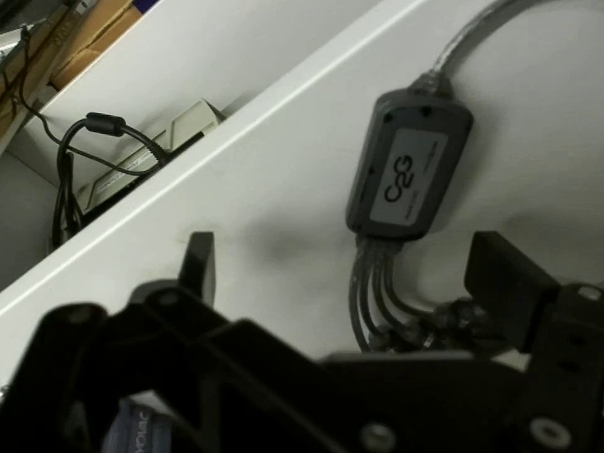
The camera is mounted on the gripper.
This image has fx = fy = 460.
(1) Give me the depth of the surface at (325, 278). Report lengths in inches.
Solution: 7.6 inches
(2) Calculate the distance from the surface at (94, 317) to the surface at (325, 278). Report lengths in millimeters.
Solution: 108 millimeters
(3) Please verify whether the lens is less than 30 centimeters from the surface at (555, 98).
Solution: Yes
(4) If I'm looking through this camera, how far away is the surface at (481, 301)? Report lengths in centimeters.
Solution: 15.7 centimeters
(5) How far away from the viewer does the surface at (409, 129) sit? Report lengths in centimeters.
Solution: 14.4 centimeters
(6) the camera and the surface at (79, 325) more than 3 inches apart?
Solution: Yes
